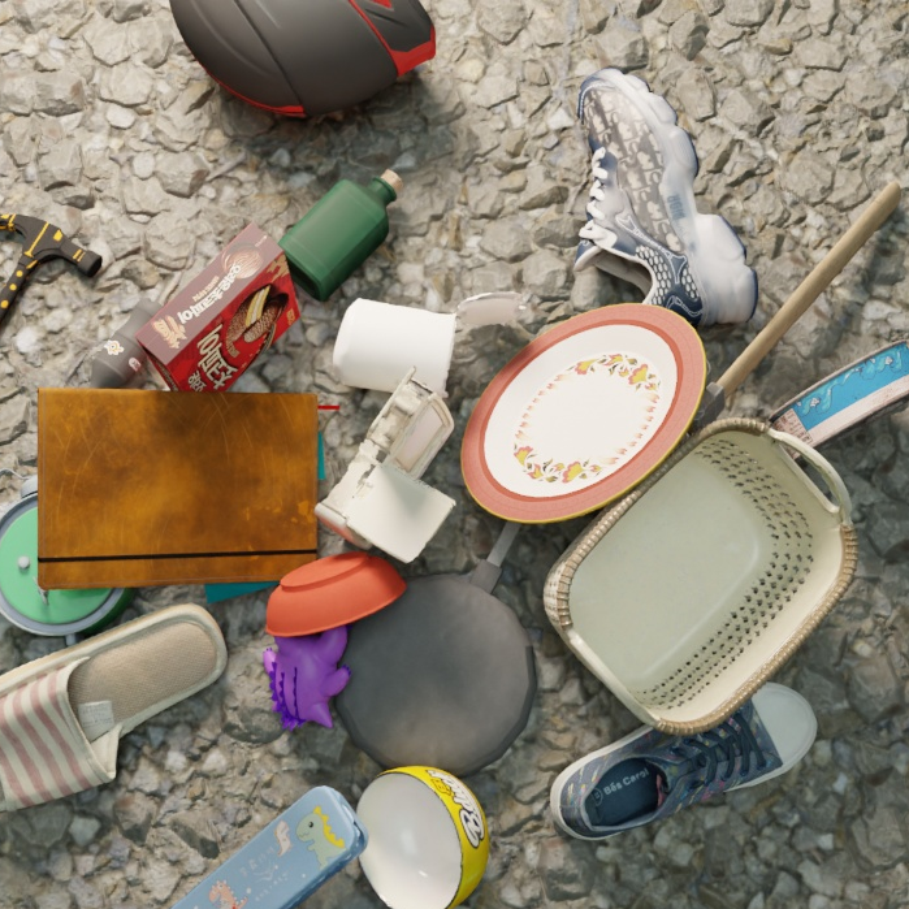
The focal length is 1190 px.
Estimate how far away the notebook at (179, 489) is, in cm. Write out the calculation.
Opposite edges: (39, 490), (318, 490)
True span ~ 23.4 cm
Span in pixels = 318 - 39 = 279 px
Distance from the camera = focal length * true span / span in pixels = 1190 * 23.4 / 279 = 99.8 cm
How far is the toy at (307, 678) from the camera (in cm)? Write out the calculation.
Opposite edges: (329, 629), (328, 728)
True span ~ 8.3 cm
Span in pixels = sqrt((329 - 328)**2 + (728 - 629)**2) = 99 px
Distance from the camera = focal length * true span / span in pixels = 1190 * 8.3 / 99 = 99.8 cm
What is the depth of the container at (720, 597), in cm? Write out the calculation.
Opposite edges: (824, 457), (599, 681)
True span ~ 25.9 cm
Span in pixels = sqrt((824 - 599)**2 + (681 - 457)**2) = 317 px
Distance from the camera = focal length * true span / span in pixels = 1190 * 25.9 / 317 = 97.2 cm
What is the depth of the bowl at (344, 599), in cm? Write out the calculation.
Opposite edges: (266, 626), (404, 580)
True span ~ 12.1 cm
Span in pixels = sqrt((404 - 266)**2 + (626 - 580)**2) = 145 px
Distance from the camera = focal length * true span / span in pixels = 1190 * 12.1 / 145 = 99.3 cm
